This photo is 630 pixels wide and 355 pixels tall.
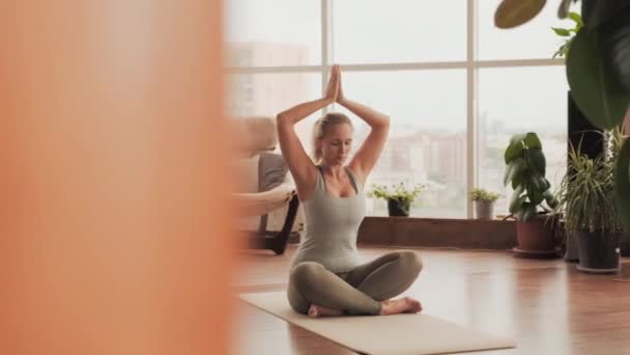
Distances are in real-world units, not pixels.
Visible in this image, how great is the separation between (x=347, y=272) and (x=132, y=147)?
4179mm

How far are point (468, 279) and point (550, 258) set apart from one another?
131 cm

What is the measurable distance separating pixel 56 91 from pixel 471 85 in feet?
25.1

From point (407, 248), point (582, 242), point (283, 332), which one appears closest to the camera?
point (283, 332)

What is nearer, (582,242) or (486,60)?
(582,242)

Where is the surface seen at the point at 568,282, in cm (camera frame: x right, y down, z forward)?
(142, 59, 567)

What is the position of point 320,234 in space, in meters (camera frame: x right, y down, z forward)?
(0.03, 0.25, 4.53)

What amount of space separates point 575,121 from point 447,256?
53.2 inches

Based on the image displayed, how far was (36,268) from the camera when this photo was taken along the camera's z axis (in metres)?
0.40

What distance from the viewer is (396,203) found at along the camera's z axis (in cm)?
790

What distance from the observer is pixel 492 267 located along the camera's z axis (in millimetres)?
6410

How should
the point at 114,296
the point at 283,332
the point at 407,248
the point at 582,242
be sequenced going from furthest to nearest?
the point at 407,248 > the point at 582,242 > the point at 283,332 > the point at 114,296

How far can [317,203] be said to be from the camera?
4.54 meters

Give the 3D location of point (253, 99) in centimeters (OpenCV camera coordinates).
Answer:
(-3, -3, 45)

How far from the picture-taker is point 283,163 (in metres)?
7.77

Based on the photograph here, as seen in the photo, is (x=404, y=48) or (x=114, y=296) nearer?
(x=114, y=296)

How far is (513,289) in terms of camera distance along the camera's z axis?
17.7 feet

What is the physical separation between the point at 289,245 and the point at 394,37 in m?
1.87

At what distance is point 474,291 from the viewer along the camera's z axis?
5.34 metres

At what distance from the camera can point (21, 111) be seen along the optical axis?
0.40 m

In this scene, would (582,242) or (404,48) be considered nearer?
(582,242)

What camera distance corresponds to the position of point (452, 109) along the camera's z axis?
26.4 feet

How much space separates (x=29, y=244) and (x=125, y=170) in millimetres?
50
